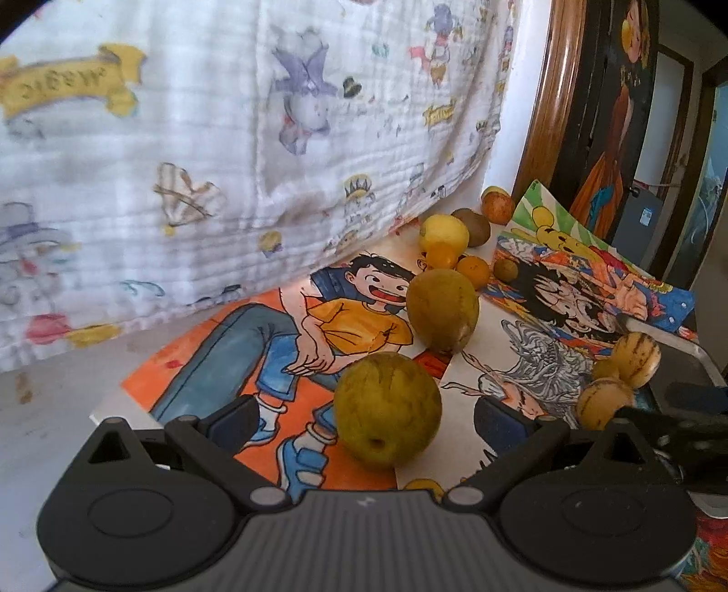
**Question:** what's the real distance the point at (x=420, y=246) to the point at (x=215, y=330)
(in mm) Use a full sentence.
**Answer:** In the real scene, the point at (x=420, y=246) and the point at (x=215, y=330) are separated by 243 mm, point to point.

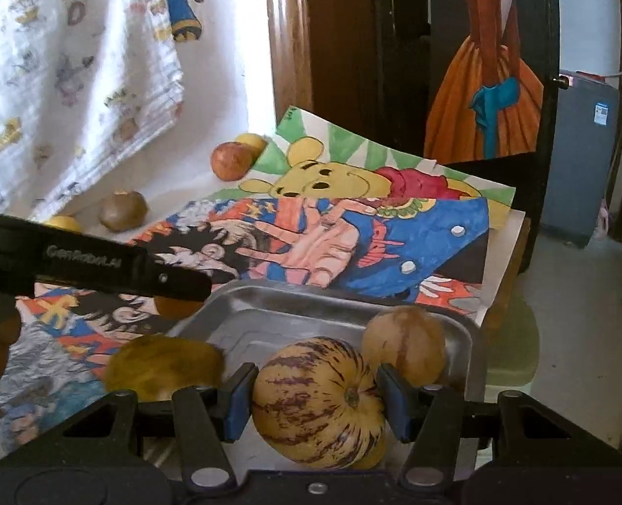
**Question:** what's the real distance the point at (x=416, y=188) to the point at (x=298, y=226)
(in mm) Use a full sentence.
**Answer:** In the real scene, the point at (x=416, y=188) and the point at (x=298, y=226) are separated by 196 mm, point to point.

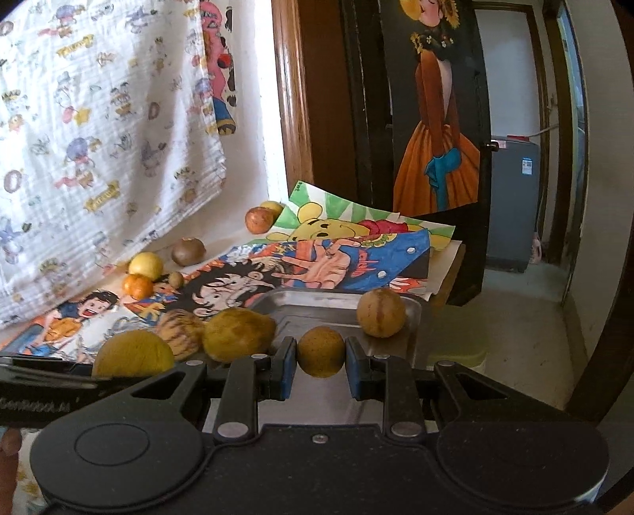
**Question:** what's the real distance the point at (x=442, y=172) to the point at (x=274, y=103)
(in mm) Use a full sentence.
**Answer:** In the real scene, the point at (x=442, y=172) and the point at (x=274, y=103) are separated by 691 mm, point to point.

